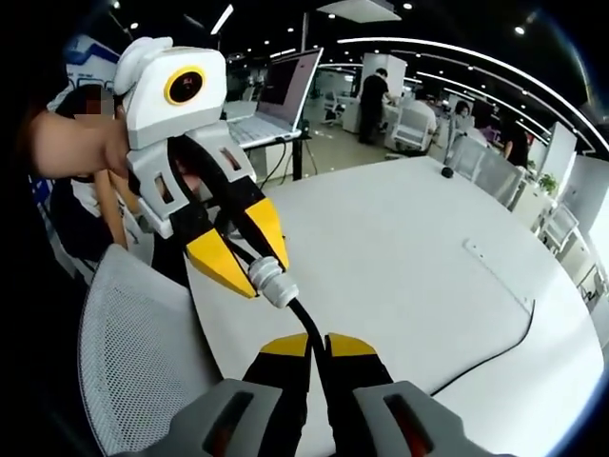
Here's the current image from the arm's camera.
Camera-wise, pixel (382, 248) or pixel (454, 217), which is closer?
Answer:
Pixel (382, 248)
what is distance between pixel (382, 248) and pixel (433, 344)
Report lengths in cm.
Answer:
About 21.4 cm
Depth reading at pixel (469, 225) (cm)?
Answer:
About 48.8 cm
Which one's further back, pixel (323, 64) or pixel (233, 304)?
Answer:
Pixel (323, 64)
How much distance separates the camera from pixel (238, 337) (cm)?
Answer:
About 24.7 cm
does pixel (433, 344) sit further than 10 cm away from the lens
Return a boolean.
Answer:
True
